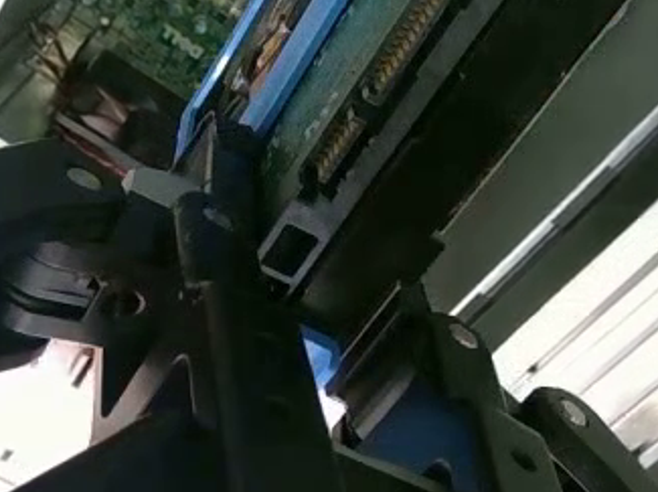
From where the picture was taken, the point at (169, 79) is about 467 millimeters away.
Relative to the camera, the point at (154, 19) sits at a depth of 449 millimeters.
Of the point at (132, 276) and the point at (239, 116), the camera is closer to the point at (132, 276).
